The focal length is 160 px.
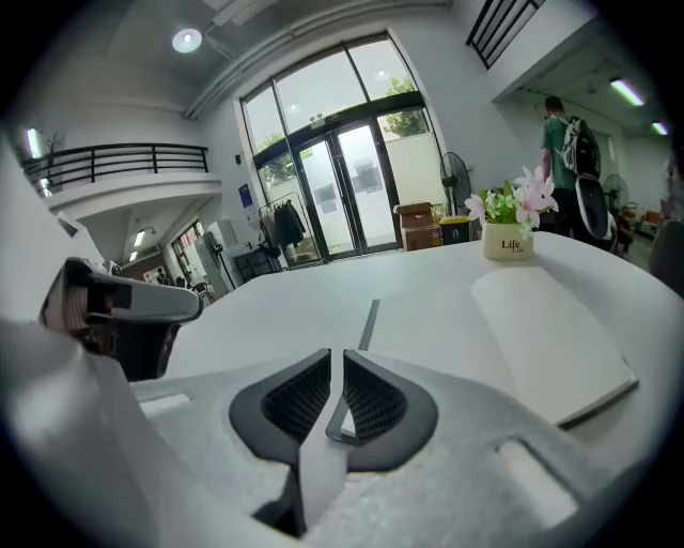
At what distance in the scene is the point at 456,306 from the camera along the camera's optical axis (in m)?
0.203

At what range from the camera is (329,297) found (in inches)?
13.84

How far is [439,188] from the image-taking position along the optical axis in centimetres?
232.6

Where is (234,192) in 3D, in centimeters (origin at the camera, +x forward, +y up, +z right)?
(310.4, 177.8, -233.7)

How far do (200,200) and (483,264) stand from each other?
532.4 centimetres

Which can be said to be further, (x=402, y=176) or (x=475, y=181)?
(x=402, y=176)

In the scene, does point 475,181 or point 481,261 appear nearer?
point 481,261

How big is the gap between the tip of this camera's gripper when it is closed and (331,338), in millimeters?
126

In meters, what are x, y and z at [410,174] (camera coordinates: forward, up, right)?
(2.394, 1.628, 1.242)

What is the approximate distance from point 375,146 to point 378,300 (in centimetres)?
307.4

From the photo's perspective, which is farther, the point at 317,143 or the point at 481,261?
the point at 317,143

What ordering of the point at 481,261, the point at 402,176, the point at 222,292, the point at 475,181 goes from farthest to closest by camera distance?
the point at 222,292
the point at 402,176
the point at 475,181
the point at 481,261

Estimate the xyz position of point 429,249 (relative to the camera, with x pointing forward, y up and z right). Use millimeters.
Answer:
(446, 62, 273)

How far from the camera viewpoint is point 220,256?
2926mm

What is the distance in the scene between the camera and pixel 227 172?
297.0cm

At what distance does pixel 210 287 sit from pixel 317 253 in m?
3.769

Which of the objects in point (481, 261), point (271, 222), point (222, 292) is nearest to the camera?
point (481, 261)

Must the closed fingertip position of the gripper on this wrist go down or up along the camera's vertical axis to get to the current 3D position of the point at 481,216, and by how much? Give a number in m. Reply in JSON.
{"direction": "up", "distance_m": 0.164}

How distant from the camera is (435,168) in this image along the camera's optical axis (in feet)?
7.283

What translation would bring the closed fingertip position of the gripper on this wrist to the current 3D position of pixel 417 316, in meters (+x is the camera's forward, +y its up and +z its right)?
(0.109, -0.013, 0.121)

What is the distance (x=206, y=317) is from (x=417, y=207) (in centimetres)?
257.2

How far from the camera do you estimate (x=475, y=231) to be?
1801 mm

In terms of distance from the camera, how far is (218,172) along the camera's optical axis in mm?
3021

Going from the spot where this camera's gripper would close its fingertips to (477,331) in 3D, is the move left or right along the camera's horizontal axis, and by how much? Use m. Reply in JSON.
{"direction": "right", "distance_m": 0.173}

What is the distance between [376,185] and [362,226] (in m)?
0.781

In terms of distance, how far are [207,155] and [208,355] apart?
505.9cm

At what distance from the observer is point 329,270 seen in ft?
1.728
